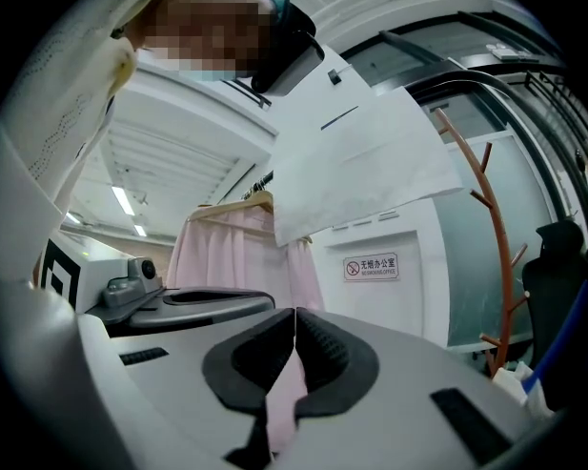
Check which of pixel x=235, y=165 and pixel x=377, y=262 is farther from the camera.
Pixel x=235, y=165, it's more distant.
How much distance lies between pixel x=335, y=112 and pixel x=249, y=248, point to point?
Looks like 109.1 centimetres.
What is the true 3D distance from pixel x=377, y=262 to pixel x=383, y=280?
Roughly 7.9 centimetres.
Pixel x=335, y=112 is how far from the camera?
Around 82.7 centimetres.
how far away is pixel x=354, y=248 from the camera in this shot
Roughly 62.9 centimetres.
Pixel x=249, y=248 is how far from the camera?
Roughly 41.2 centimetres from the viewpoint.
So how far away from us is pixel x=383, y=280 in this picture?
Maybe 52.6 centimetres.
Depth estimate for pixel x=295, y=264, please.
About 51.8 centimetres.
